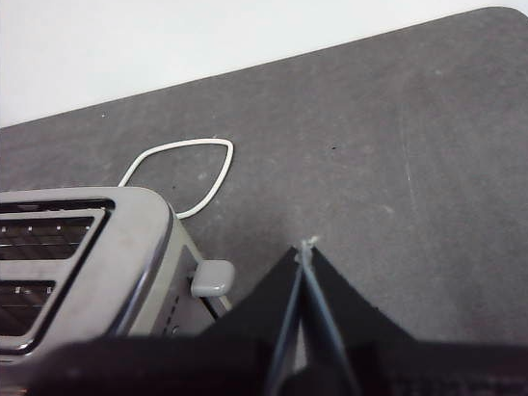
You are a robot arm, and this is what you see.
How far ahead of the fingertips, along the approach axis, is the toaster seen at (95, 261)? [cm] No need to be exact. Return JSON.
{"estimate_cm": 12}
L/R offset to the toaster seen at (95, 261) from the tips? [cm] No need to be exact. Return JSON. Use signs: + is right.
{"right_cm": -13}
